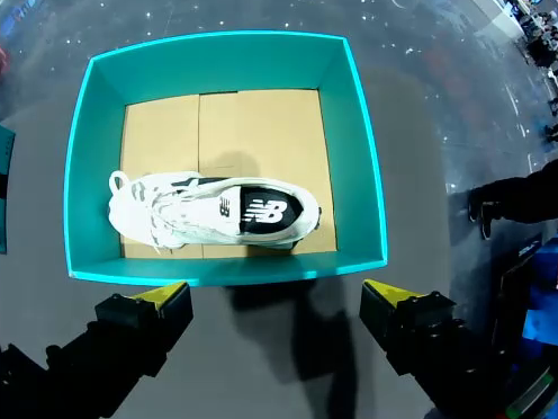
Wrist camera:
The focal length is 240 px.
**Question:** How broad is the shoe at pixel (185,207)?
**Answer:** 7.4 centimetres

